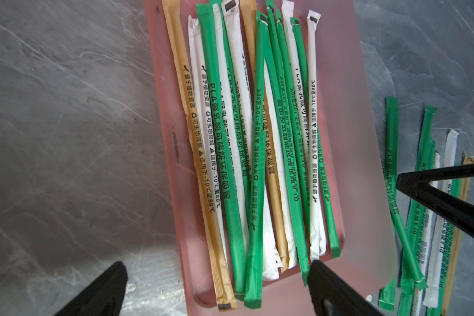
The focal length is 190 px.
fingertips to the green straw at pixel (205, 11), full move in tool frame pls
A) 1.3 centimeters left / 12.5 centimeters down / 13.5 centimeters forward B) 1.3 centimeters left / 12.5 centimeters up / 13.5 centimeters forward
B
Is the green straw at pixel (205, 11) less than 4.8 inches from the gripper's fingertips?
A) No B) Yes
A
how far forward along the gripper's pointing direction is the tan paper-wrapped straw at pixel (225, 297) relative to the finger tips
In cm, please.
2.2 centimeters
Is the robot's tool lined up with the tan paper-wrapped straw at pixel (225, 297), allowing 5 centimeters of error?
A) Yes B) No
B
